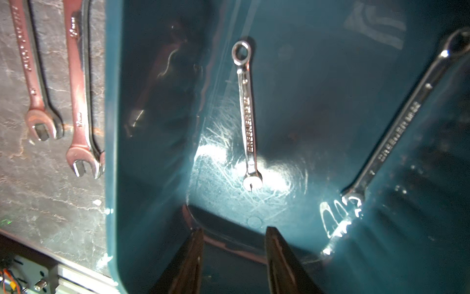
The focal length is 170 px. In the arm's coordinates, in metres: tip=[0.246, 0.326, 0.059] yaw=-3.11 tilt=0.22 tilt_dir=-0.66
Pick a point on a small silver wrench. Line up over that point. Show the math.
Small silver wrench: pixel (253, 179)
Going straight down, the gripper lands at: (242, 193)
Error right in the picture: about 0.008 m
Error up in the picture: about 0.013 m
Picture right, in the arm's axes = (cos(yaw), sin(yaw)) = (cos(-3.11), sin(-3.11)) = (-1.000, -0.032)
Picture up, in the arm's axes = (-sin(yaw), cos(yaw)) = (0.032, -1.000)
Move = error right * picture right + error up * picture up = 0.008 * (-1.000, -0.032) + 0.013 * (0.032, -1.000) = (-0.008, -0.013) m
New position = tip + move = (0.246, 0.326) + (-0.008, -0.013) = (0.238, 0.313) m
Distance to move = sqrt((-0.008)^2 + (-0.013)^2) = 0.015 m
Lined up before the move (within 0.02 m)? 0.015 < 0.02, so yes
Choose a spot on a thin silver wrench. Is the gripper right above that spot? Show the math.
Thin silver wrench: pixel (82, 151)
Going straight down, the gripper lands at: (242, 193)
Error right in the picture: about -0.149 m
Error up in the picture: about 0.024 m
Picture right, in the arm's axes = (cos(yaw), sin(yaw)) = (cos(-3.11), sin(-3.11)) = (-1.000, -0.032)
Picture up, in the arm's axes = (-sin(yaw), cos(yaw)) = (0.032, -1.000)
Move = error right * picture right + error up * picture up = -0.149 * (-1.000, -0.032) + 0.024 * (0.032, -1.000) = (0.150, -0.019) m
New position = tip + move = (0.246, 0.326) + (0.150, -0.019) = (0.396, 0.307) m
Distance to move = sqrt(0.150^2 + (-0.019)^2) = 0.151 m
Lined up (within 0.02 m)? 0.151 >= 0.02, so no
